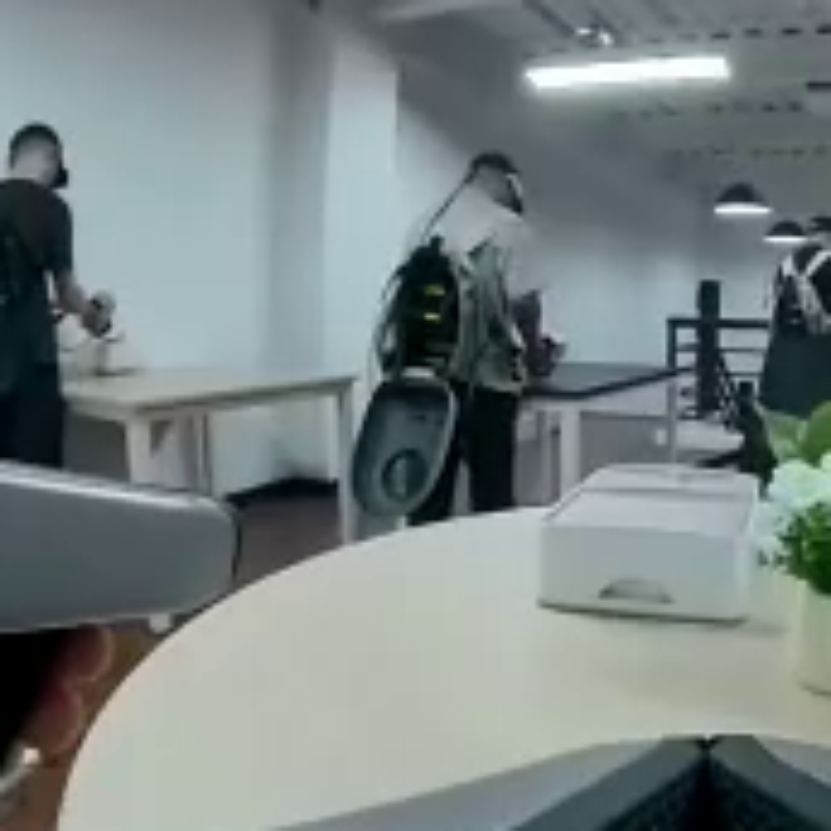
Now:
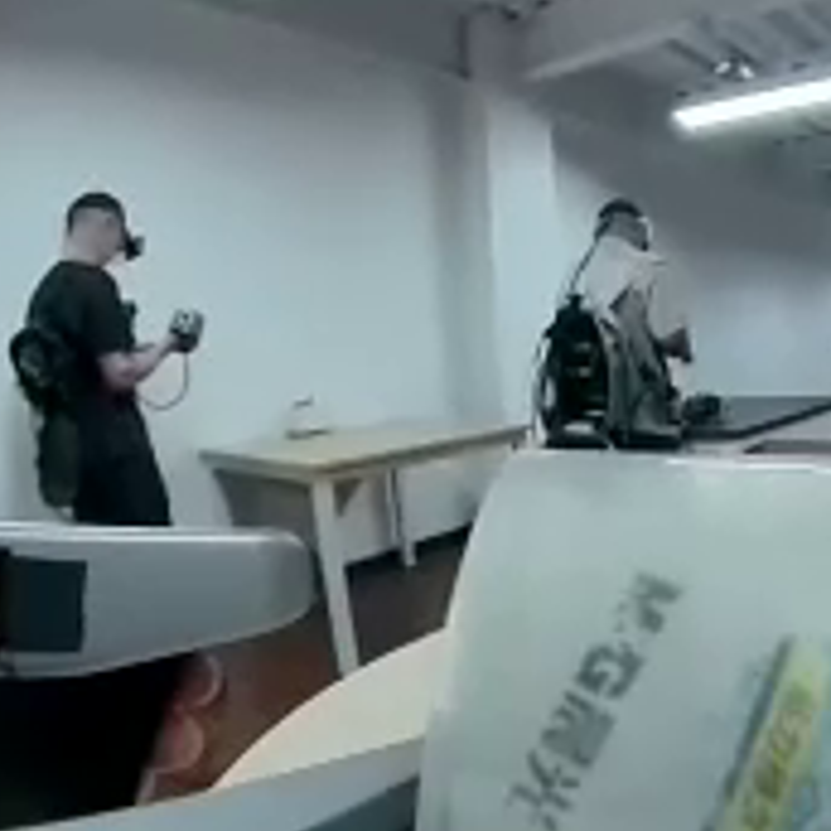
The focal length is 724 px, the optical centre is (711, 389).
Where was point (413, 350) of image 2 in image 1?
[234, 287]
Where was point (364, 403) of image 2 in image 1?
[176, 340]
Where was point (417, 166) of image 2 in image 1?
[256, 94]
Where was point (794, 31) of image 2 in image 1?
[655, 6]
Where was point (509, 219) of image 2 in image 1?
[346, 160]
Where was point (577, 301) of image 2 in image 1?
[434, 245]
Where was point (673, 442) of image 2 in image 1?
[515, 398]
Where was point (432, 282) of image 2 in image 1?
[258, 221]
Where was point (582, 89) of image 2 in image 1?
[434, 35]
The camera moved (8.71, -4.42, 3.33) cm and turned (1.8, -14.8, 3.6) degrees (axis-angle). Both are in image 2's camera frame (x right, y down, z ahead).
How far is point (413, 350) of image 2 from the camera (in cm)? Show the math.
Match in image 1: (234, 287)
Lens distortion: too large to triangulate
Depth ≈ 356.0 cm
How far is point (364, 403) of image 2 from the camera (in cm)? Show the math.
Match in image 1: (176, 340)
Lens distortion: too large to triangulate
Depth ≈ 331.7 cm
